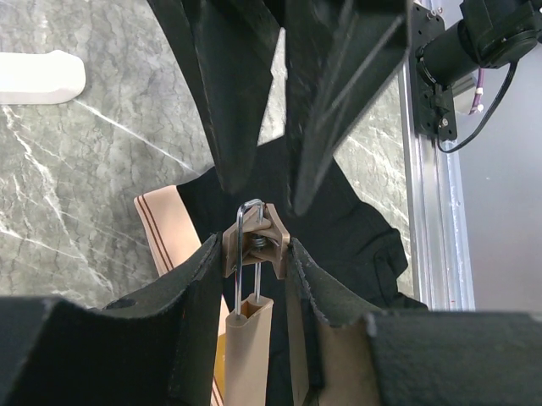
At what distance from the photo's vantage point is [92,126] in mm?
257

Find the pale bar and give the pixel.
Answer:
(246, 348)

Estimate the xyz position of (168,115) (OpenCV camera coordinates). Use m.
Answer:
(-0.087, -0.077, 0.285)

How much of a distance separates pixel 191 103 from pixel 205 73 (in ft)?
0.645

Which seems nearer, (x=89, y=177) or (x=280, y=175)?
(x=89, y=177)

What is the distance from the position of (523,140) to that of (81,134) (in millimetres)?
618

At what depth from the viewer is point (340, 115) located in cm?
12.0

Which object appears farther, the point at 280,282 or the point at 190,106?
the point at 190,106

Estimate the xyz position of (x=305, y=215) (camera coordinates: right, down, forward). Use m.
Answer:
(0.034, 0.010, 0.318)

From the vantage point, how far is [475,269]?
41.0cm

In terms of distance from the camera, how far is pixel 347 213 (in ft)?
1.113

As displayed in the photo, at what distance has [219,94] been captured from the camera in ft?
0.388

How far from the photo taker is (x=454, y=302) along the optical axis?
38.3 cm

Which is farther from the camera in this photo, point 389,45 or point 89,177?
point 89,177

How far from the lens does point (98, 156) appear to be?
254 mm

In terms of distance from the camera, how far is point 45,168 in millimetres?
237

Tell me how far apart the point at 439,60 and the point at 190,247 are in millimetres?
382
